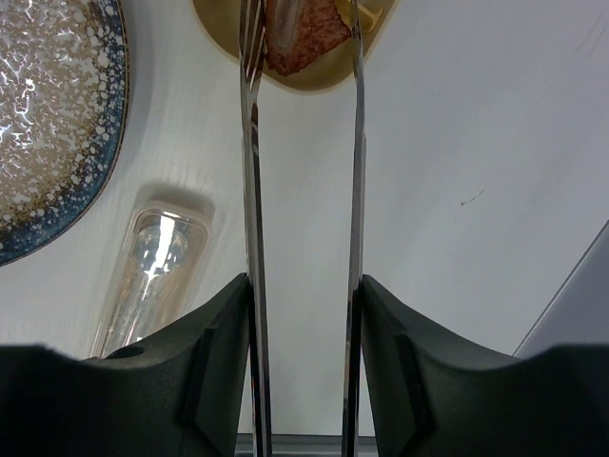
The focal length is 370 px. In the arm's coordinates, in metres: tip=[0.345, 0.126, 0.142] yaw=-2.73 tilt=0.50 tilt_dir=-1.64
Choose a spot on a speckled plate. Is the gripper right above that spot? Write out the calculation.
Speckled plate: pixel (64, 62)
Spot straight below the gripper: (261, 184)
Error right in the picture ≈ -0.103 m
Error up in the picture ≈ 0.082 m
Picture right, in the arm's axes = (cos(yaw), sin(yaw)) = (cos(-2.73), sin(-2.73)) = (-0.916, -0.400)
Picture up, in the arm's axes = (-sin(yaw), cos(yaw)) = (0.400, -0.916)
Move = error right * picture right + error up * picture up = -0.103 * (-0.916, -0.400) + 0.082 * (0.400, -0.916) = (0.127, -0.034) m
New position = tip + move = (0.345, 0.126) + (0.127, -0.034) = (0.472, 0.092) m
Distance to move = sqrt(0.127^2 + (-0.034)^2) = 0.131 m
Lined up (within 0.02 m)? 0.131 >= 0.02, so no
